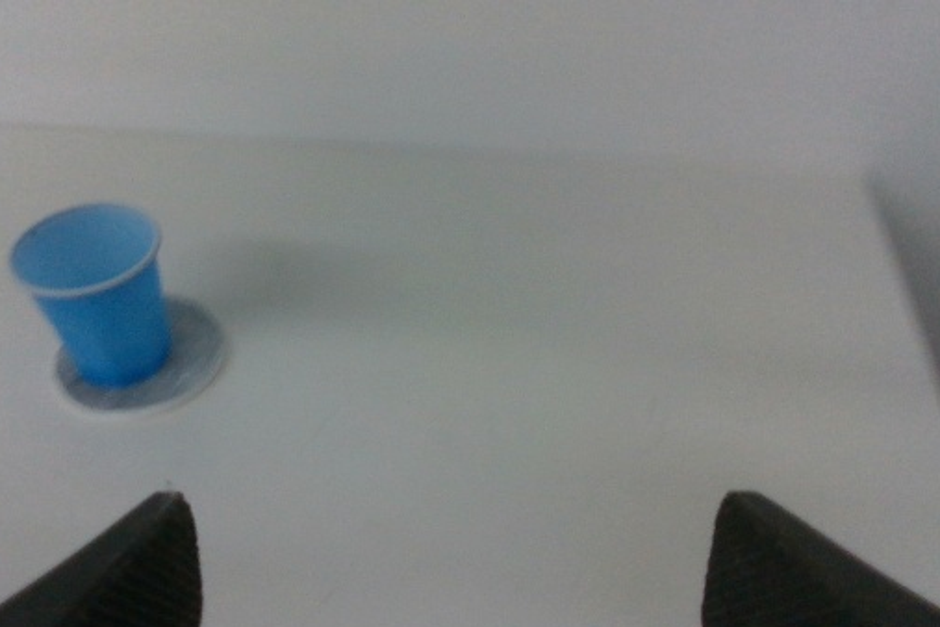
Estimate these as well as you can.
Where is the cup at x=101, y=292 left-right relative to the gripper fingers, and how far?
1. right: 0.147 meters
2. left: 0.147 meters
2.

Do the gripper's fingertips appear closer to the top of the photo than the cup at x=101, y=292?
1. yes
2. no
2.

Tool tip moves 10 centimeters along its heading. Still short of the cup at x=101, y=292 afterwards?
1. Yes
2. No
1.

